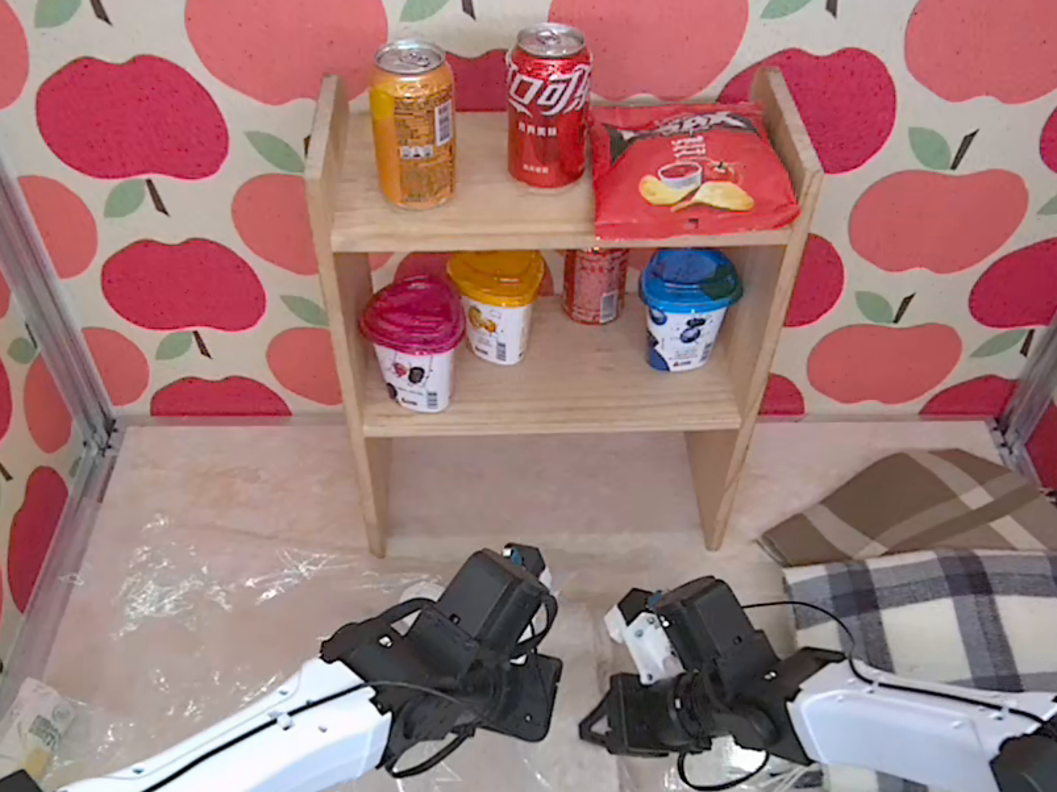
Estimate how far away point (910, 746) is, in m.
0.586
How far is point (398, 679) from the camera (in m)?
0.583
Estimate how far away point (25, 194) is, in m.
1.024
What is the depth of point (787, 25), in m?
0.907
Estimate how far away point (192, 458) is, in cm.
120.3
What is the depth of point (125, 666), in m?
1.019
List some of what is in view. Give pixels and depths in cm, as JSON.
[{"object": "brown beige plaid scarf", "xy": [931, 495], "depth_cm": 110.0}, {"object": "small red can", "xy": [595, 283], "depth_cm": 98.0}, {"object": "yellow lid cup", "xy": [498, 291], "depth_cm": 92.4}, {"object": "red cola can", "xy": [548, 73], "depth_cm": 73.1}, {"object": "pink lid cup", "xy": [412, 325], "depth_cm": 87.6}, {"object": "wooden two-tier shelf", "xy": [578, 386], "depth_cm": 98.2}]
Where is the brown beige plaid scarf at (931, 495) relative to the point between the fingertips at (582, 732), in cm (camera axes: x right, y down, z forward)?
41.3, -22.7, 18.6
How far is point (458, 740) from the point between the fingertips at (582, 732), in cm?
21.4
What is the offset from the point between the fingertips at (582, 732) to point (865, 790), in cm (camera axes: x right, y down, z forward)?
24.8, 3.9, -5.4
